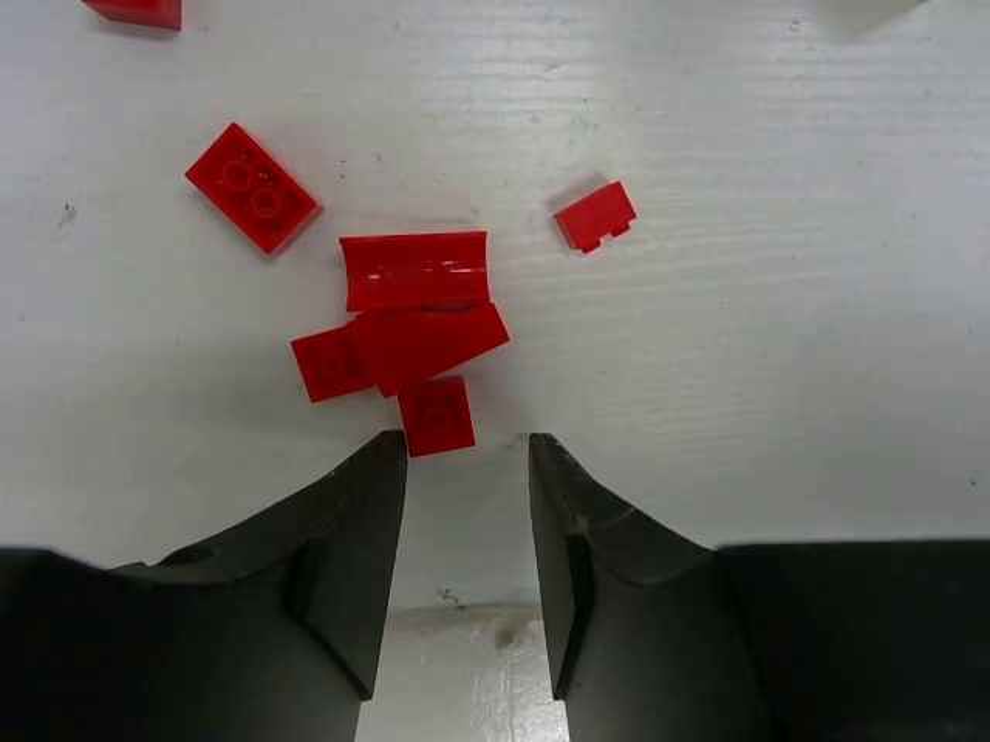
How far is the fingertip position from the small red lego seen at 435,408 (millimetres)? 15 mm.
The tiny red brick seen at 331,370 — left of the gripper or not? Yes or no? yes
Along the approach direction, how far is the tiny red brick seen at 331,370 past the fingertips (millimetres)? 12 mm forward.
